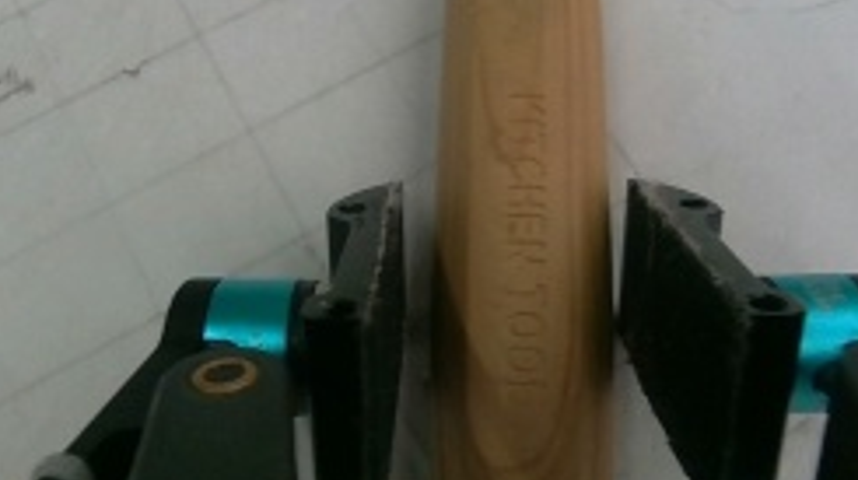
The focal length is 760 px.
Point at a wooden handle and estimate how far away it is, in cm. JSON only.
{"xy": [523, 299], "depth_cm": 8.2}
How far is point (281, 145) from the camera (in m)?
0.116
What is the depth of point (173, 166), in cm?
11.5
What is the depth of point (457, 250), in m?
0.085
